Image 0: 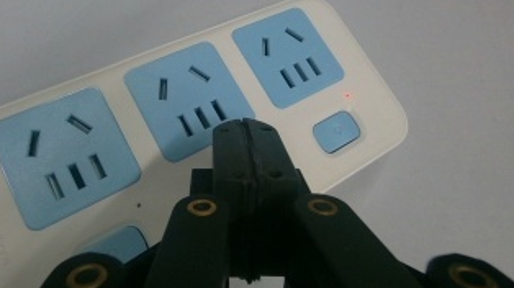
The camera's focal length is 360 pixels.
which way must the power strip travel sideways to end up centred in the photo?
right

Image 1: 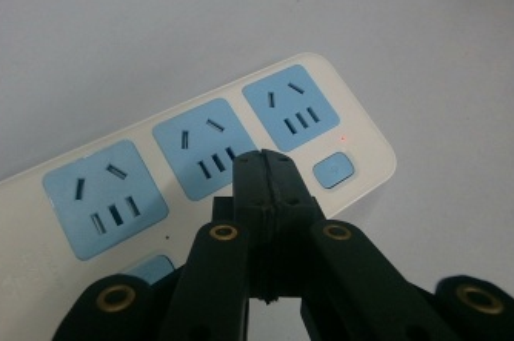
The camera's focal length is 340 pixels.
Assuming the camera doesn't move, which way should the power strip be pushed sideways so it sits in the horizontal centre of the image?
right

